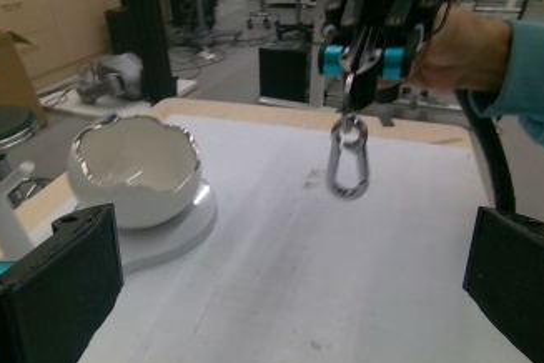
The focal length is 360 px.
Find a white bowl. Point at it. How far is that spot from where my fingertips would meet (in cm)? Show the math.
Where the fingertips would meet: at (287, 223), depth: about 11.4 cm
White bowl: at (135, 170), depth: about 42.7 cm
Forward = object depth - fingertip depth = 42.7 - 11.4 = 31.3 cm
Right of the fingertips: about -15.3 cm
Down from the fingertips: about -4.2 cm
Distance = sqrt(forward^2 + right^2 + down^2) = sqrt(31.3^2 + (-15.3)^2 + (-4.2)^2) = 35.1 cm
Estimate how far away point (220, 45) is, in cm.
324.3
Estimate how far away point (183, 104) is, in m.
0.746
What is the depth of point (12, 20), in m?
2.221
